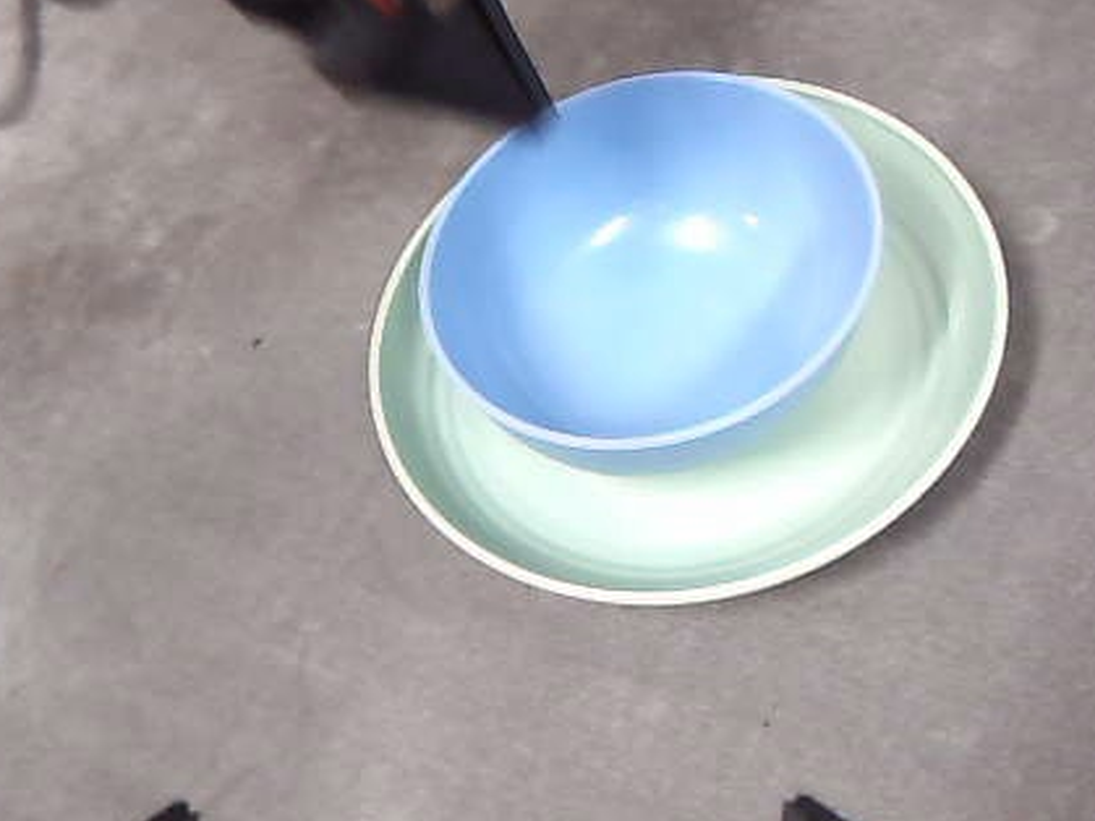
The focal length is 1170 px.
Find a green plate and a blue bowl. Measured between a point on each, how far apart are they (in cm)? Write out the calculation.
Green plate: at (746, 521), depth ≈ 36.7 cm
Blue bowl: at (654, 260), depth ≈ 41.7 cm
Gap in the image plane ≈ 9.7 cm
Depth gap = 41.7 - 36.7 = 5.0 cm
Total distance = √(gap in the image plane² + depth gap²) = √(9.7² + 5.0²) = 10.9 cm
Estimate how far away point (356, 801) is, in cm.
36.1
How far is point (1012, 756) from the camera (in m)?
0.32
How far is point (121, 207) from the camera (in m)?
0.50
